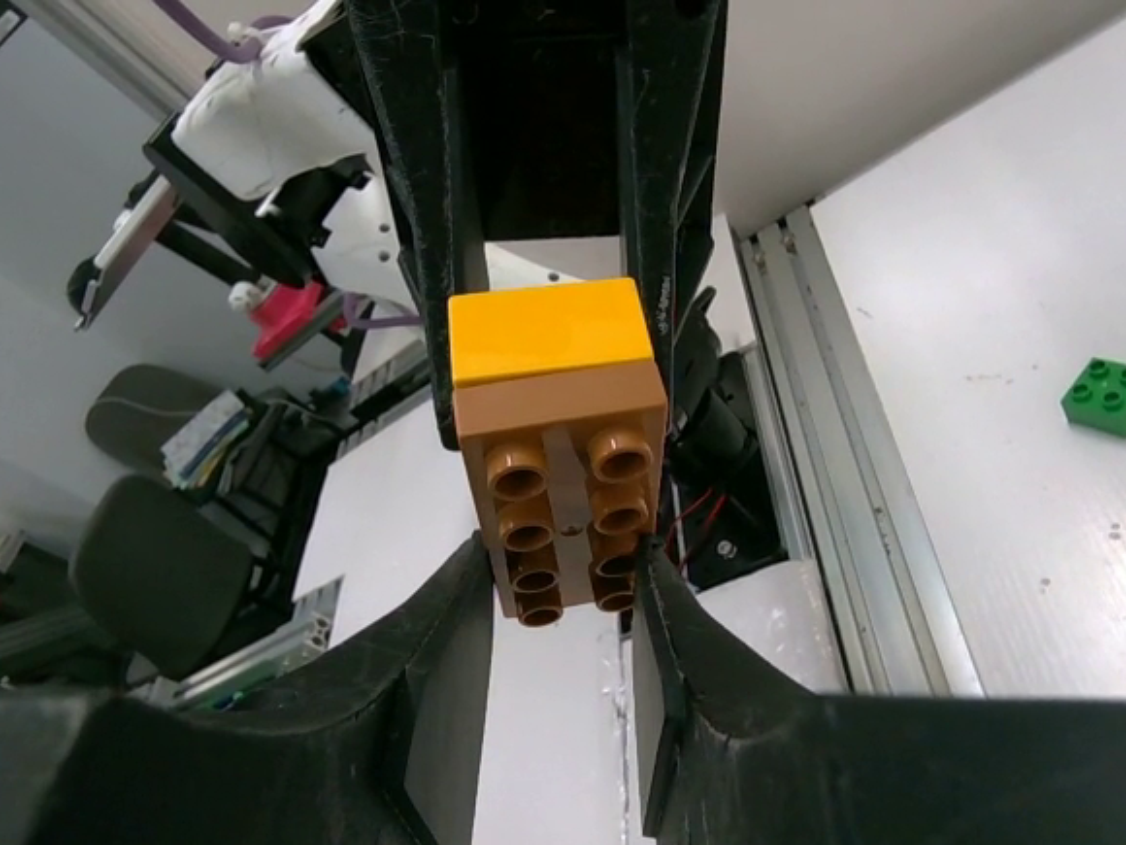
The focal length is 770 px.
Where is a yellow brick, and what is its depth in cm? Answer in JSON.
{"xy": [527, 331], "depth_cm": 12.1}
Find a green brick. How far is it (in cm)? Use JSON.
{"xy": [1109, 399], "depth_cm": 39.0}
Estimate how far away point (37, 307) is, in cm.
235.5
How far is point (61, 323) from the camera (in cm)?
241.2
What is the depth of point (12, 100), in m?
1.96
